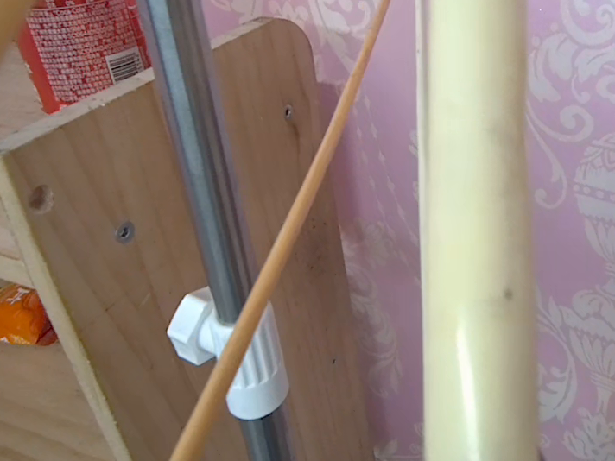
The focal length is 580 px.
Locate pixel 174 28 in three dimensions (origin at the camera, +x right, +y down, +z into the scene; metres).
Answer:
(-0.042, -0.063, 0.205)

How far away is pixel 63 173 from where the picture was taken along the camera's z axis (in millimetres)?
280

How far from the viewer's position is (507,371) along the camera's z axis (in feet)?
0.189

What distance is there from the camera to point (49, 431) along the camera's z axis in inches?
20.67

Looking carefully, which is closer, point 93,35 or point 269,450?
point 269,450

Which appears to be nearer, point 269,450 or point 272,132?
point 269,450

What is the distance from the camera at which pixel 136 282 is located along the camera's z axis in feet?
1.063

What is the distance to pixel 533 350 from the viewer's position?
5.9cm

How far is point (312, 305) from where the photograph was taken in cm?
47.1

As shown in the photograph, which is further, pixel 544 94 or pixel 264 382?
pixel 544 94

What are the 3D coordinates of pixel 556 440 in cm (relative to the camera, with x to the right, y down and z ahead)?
(21.7, 17.3, 49.6)

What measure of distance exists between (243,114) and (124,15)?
0.256ft

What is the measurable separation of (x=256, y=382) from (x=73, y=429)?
286mm

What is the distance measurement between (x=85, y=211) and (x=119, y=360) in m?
0.075

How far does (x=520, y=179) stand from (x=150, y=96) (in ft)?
0.882

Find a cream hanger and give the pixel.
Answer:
(472, 174)

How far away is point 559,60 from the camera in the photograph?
321 mm

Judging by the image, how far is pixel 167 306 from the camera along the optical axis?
345 mm
